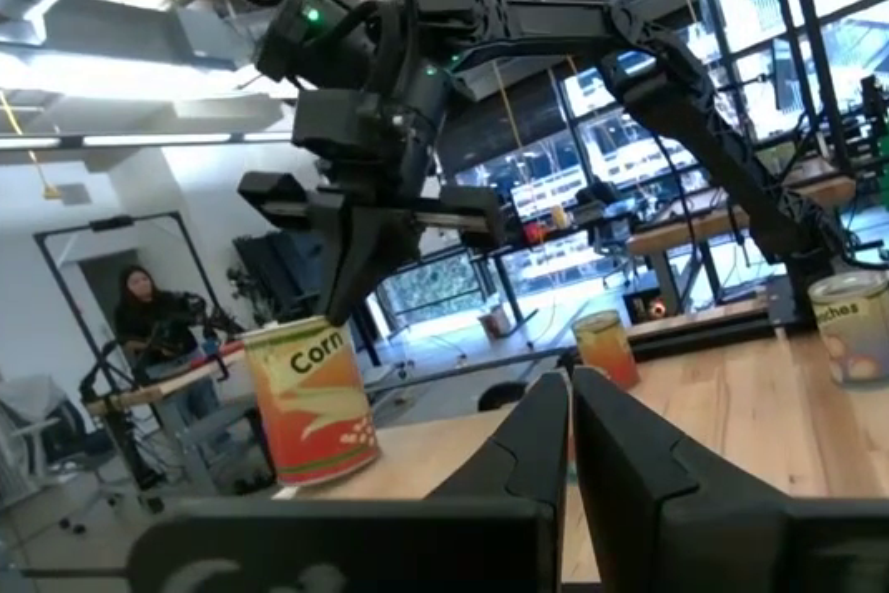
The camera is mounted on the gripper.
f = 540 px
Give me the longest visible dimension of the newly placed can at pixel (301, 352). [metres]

0.100 metres

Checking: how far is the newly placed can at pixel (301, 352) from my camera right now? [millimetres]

332 millimetres

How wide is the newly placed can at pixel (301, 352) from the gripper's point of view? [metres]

0.063 metres

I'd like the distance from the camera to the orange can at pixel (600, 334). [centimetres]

69.2 centimetres

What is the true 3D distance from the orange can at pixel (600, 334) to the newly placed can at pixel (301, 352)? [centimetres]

43.4 centimetres

